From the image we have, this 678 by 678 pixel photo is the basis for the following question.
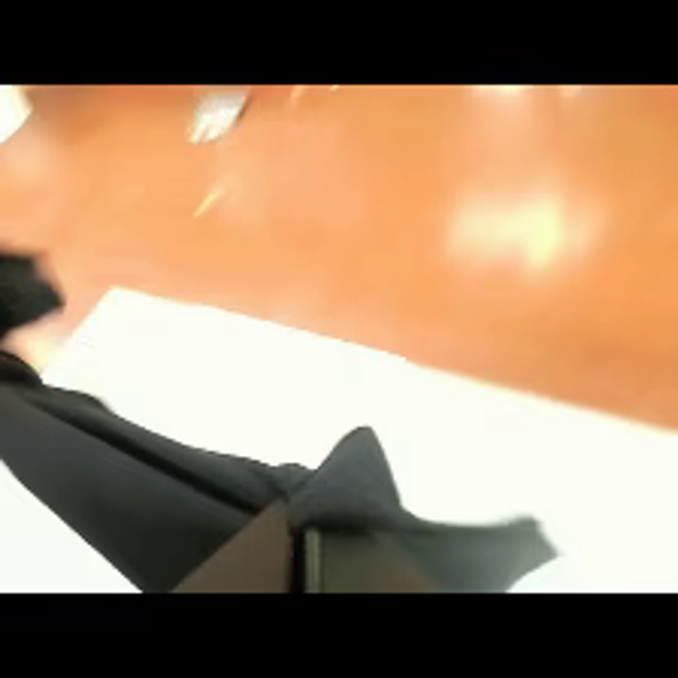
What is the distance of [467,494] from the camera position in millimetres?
698

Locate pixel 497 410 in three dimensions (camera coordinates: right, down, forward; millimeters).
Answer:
(217, 36, 740)

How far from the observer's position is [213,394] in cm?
87.2

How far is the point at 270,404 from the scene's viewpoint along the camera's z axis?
83.7cm

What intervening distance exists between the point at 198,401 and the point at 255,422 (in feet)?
0.302

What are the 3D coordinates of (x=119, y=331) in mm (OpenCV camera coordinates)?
(-252, -65, 1001)

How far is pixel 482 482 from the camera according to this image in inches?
27.61

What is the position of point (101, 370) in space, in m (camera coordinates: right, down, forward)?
(-0.268, -0.008, 0.962)

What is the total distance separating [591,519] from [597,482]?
0.038 meters

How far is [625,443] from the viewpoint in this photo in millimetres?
679

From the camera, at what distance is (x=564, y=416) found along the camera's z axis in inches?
28.12

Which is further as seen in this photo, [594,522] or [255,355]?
[255,355]

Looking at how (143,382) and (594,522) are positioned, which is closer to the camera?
(594,522)

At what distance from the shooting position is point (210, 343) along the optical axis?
931 millimetres

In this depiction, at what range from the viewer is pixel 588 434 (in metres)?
0.697

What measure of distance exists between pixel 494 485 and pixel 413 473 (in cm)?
8.3

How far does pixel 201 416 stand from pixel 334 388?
0.557 ft

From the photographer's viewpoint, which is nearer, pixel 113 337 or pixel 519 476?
pixel 519 476

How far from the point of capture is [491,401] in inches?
29.48

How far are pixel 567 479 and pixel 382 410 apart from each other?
20.8 cm

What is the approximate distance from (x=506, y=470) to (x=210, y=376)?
38.8 cm
